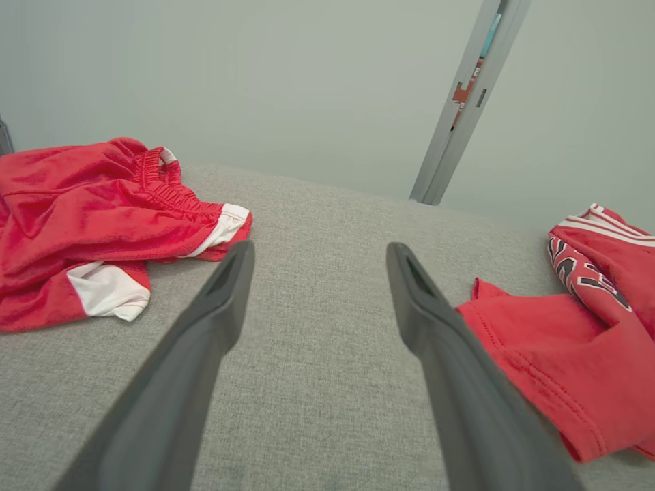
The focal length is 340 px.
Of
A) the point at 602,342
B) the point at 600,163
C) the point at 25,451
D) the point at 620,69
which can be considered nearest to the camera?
the point at 25,451

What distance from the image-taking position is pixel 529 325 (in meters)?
0.253

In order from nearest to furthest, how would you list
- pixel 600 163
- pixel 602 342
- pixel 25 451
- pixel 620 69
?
pixel 25 451
pixel 602 342
pixel 620 69
pixel 600 163

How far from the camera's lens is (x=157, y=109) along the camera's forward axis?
2.228 ft

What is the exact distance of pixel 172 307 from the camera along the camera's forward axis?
0.740 feet

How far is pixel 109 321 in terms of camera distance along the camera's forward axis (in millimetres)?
207

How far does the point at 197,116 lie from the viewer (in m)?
0.688

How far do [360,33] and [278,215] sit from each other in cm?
45.4

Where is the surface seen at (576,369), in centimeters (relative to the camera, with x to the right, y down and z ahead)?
(14.8, 7.4, 20.3)

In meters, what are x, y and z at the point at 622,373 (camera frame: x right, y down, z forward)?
(0.172, 0.075, 0.199)

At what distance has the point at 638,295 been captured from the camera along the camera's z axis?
28.5 cm

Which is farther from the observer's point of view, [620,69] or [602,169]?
[602,169]

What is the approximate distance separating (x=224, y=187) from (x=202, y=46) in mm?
410

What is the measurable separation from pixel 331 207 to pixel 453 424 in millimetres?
335

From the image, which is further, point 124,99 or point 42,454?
point 124,99

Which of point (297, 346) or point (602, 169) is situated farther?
point (602, 169)

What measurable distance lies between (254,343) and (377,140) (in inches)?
23.25

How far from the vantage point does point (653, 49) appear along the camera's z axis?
599 millimetres

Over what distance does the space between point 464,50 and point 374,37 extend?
170 mm

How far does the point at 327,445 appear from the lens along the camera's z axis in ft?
0.589

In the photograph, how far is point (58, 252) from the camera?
0.666ft

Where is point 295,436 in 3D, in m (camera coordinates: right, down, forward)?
(-0.017, 0.102, 0.179)

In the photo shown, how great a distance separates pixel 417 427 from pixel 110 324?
198 millimetres
